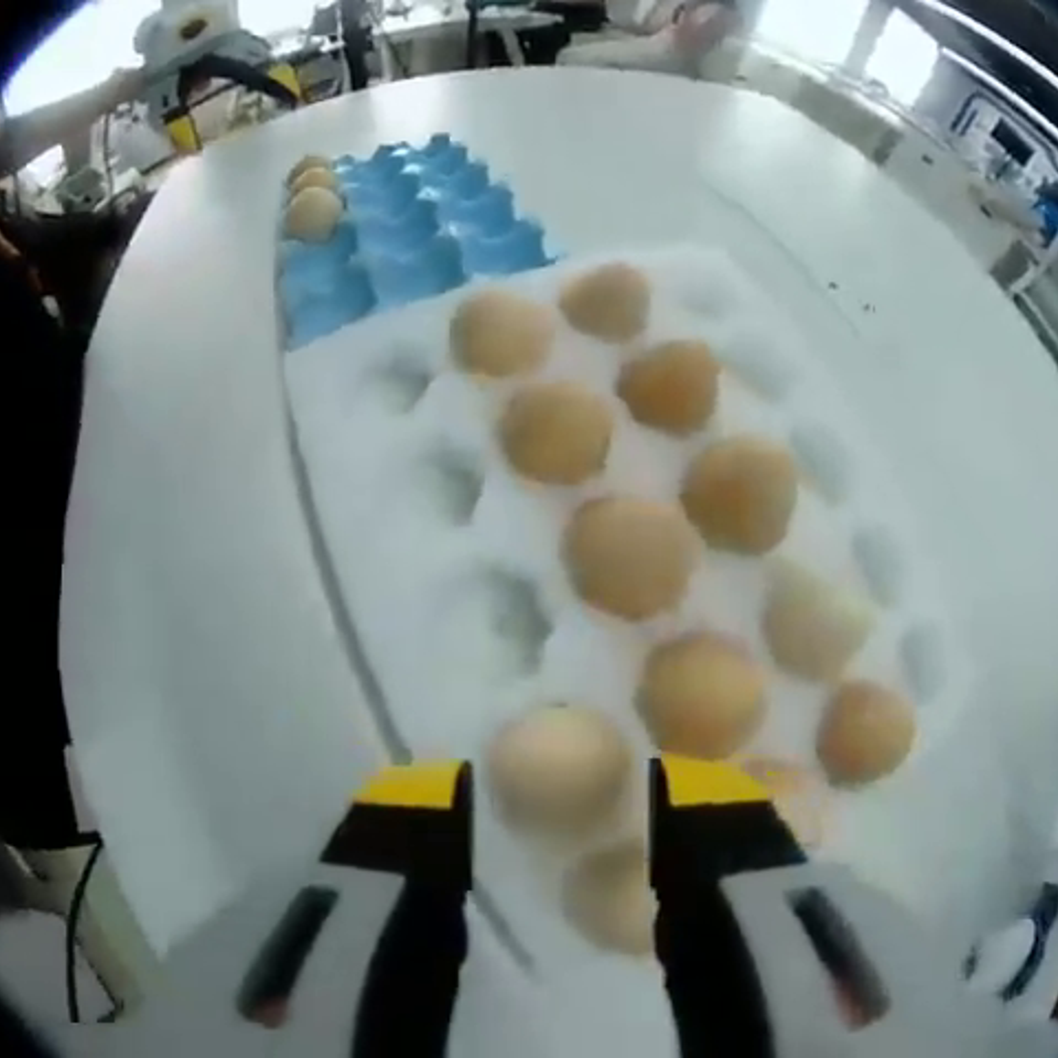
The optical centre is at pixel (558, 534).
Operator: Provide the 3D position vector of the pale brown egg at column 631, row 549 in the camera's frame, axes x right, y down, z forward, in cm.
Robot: (2.2, 0.2, 14.5)
